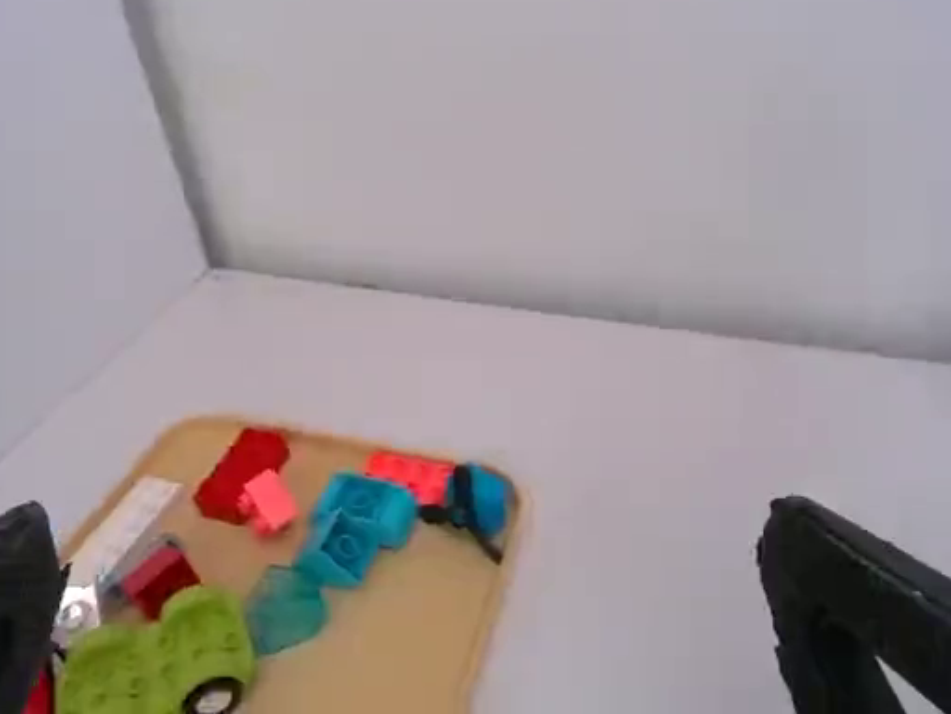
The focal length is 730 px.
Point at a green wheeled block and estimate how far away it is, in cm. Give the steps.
Pixel: (153, 666)
Endpoints: (69, 649), (253, 649)
Span in pixels = 253 − 69 = 184 px
Actual span ≈ 9.5 cm
Distance = focal length × actual span / span in pixels = 730 × 9.5 / 184 = 37.7 cm
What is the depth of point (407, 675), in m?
0.362
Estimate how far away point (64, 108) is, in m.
0.561
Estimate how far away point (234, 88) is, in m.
0.649
